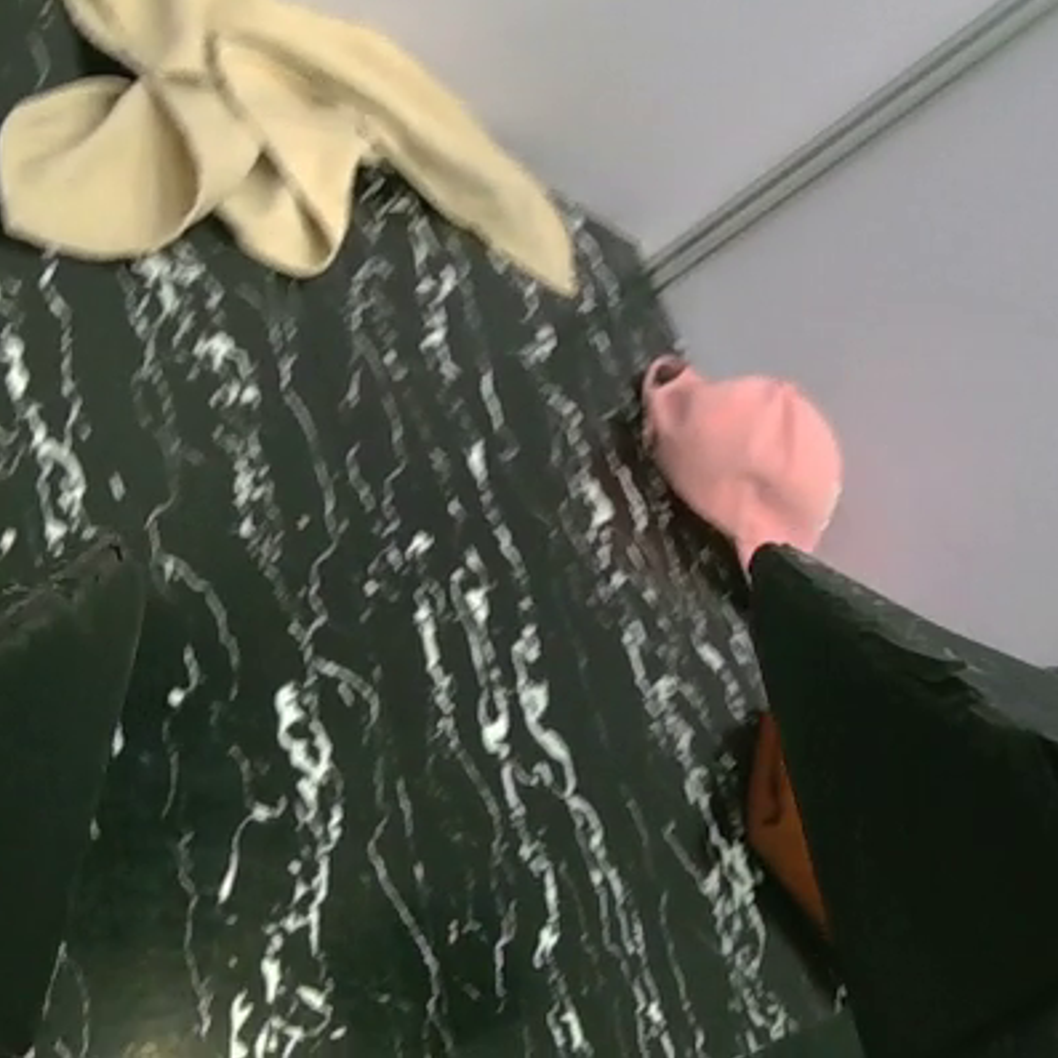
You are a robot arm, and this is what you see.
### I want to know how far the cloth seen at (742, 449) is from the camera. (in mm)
Looks like 816 millimetres.

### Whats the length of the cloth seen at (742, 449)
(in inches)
I'd put the cloth seen at (742, 449) at 8.0 inches.

